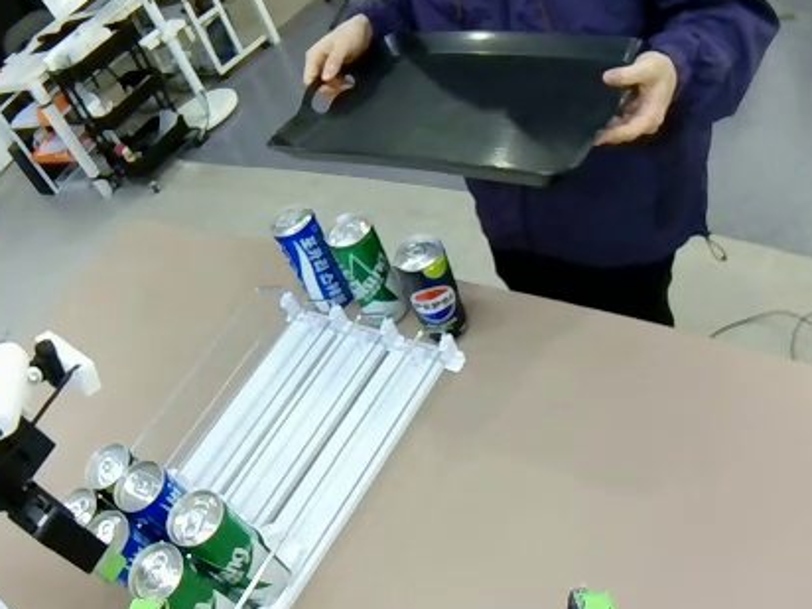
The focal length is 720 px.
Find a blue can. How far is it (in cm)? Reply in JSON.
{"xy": [298, 233], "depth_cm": 75.9}
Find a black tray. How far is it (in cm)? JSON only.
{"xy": [487, 89], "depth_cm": 65.3}
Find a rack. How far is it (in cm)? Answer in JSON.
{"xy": [312, 406], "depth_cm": 76.4}
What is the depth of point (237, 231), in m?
2.496
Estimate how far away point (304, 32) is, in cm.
345.3
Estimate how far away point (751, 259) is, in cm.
177.3
